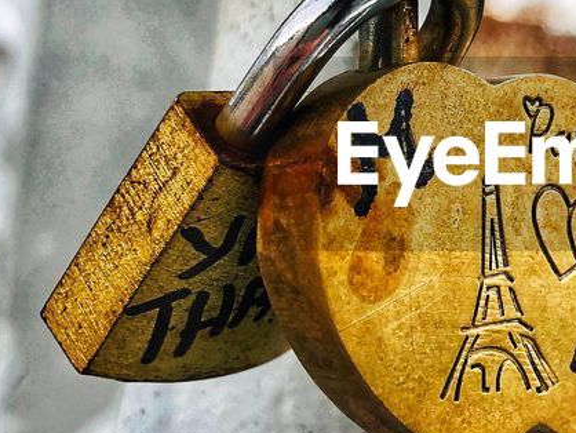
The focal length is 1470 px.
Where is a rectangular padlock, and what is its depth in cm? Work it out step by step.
Position in the image: (170, 261)
Edge pixels: (138, 378), (219, 91)
Size in the image = √((219 - 138)² + (378 - 91)²) = 298 px
Actual size ≈ 3.6 cm
Distance = focal length · actual size / size in the image = 1470 · 3.6 / 298 = 17.8 cm
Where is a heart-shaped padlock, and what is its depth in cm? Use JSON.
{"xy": [434, 150], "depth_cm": 16.4}
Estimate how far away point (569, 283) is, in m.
0.18
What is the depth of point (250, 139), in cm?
16.8
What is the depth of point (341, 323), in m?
0.16
